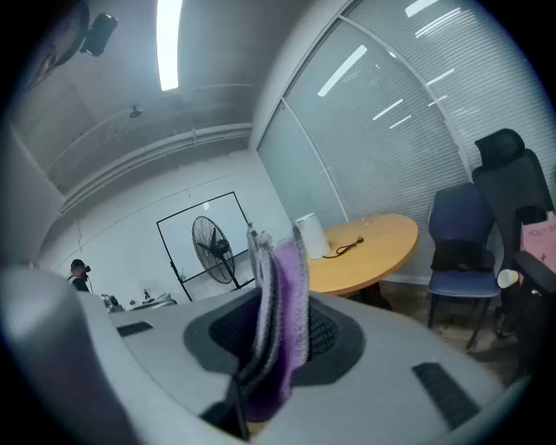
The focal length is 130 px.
(1) Can you tell how far the point at <338, 249> is from the camera (inches)? Just the number.
Solution: 28.7
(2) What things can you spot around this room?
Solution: I can see a wooden-topped table, chairs, a standing fan, a whiteboard, glass panels with blinds, ceiling lights and a purple-and-grey fabric item held in front.
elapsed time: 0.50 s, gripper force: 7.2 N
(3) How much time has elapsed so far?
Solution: The elapsed time is 0.50 s.
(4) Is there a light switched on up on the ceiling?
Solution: Yes, a long bright light is on overhead.
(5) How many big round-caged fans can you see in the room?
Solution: Just one.
